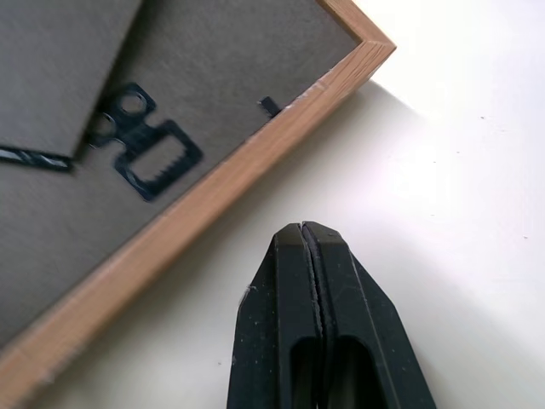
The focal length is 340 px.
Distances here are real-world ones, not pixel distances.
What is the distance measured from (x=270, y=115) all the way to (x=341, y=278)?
6.8 cm

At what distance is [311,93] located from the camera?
0.119 metres

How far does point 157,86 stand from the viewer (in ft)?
0.378

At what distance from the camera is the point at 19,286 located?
0.088m

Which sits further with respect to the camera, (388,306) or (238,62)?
(238,62)

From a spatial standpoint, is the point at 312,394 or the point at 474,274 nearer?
the point at 312,394

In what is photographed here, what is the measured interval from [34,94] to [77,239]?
50mm

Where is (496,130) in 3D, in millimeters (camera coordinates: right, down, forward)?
(99, -32, 144)

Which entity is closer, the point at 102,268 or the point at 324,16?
the point at 102,268

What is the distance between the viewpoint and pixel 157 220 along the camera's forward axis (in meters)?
0.097

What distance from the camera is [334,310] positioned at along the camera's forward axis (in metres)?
0.061

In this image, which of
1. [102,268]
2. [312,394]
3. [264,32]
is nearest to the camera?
[312,394]

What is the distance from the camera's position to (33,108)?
10.4cm

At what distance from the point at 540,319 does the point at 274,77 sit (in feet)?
0.406

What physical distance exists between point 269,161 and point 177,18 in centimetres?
6.5

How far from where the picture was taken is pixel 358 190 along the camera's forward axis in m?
0.129

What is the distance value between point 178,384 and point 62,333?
0.034 meters

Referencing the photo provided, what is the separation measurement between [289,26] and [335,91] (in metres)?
0.031

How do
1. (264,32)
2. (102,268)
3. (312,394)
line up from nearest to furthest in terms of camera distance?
(312,394)
(102,268)
(264,32)

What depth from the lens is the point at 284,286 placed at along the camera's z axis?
6.6cm

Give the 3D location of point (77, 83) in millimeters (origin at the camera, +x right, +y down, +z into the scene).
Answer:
(-62, -40, 108)

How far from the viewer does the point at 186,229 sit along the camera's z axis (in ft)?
0.319

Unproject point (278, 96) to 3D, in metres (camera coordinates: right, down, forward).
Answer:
(0.004, -0.038, 0.119)
